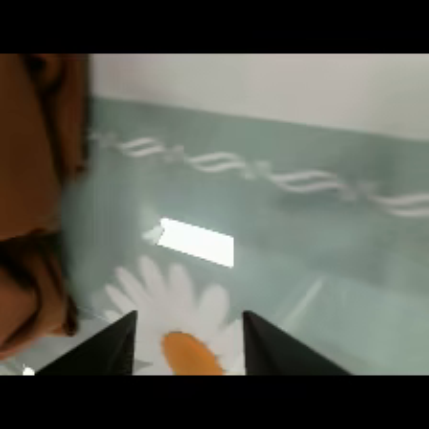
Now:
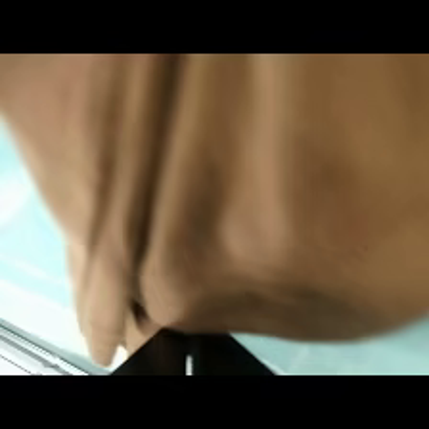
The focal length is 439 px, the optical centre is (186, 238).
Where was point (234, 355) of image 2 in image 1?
on the gripper
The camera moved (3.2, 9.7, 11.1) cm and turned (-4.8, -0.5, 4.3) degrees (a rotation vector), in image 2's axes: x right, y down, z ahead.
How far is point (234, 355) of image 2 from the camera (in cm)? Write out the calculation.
Match in image 1: it moves with the camera, so can't triangulate
Depth by eye ≈ 14.4 cm
